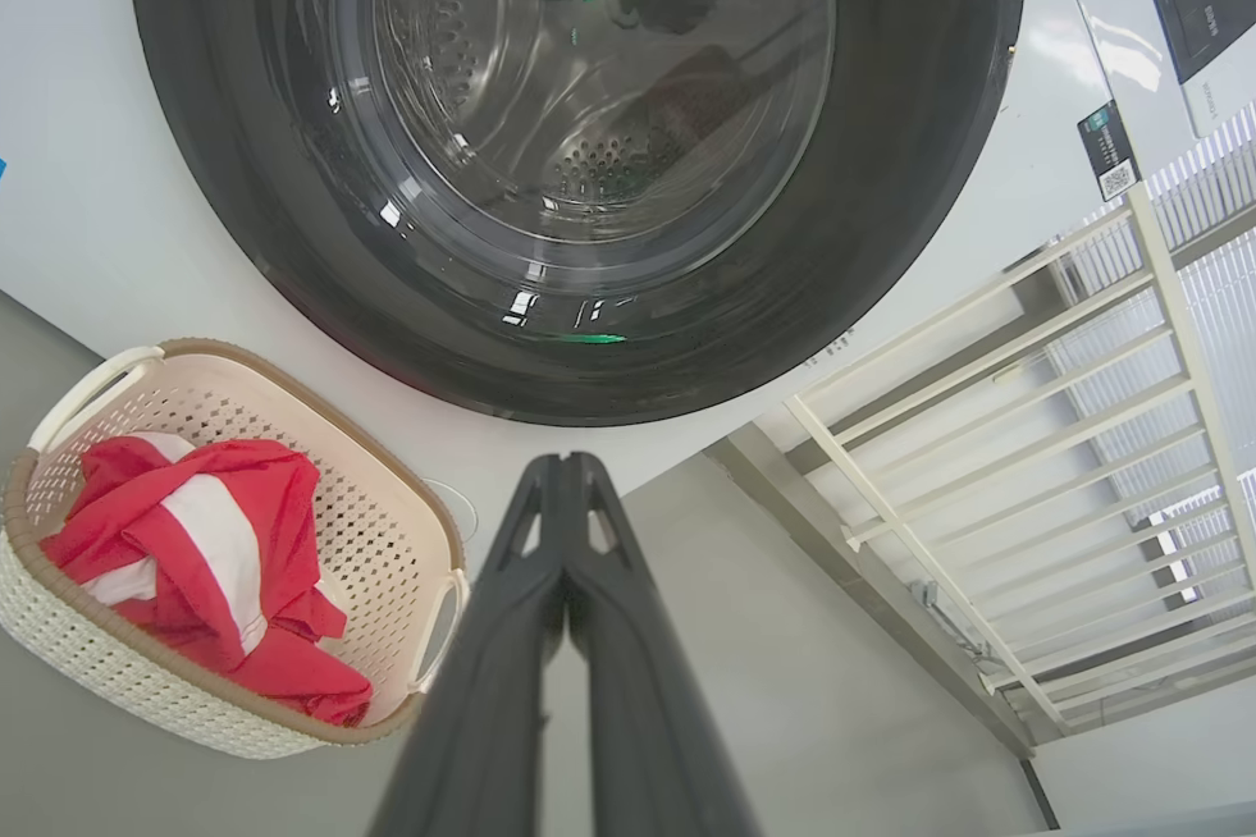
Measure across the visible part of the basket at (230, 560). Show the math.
Physical size ≈ 24.8 cm
Edges: (137, 714), (326, 405)
Size in the image = √((326 − 137)² + (714 − 405)²) = 362 px
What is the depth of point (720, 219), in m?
0.446
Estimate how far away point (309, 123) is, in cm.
39.2
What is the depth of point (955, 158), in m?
0.363
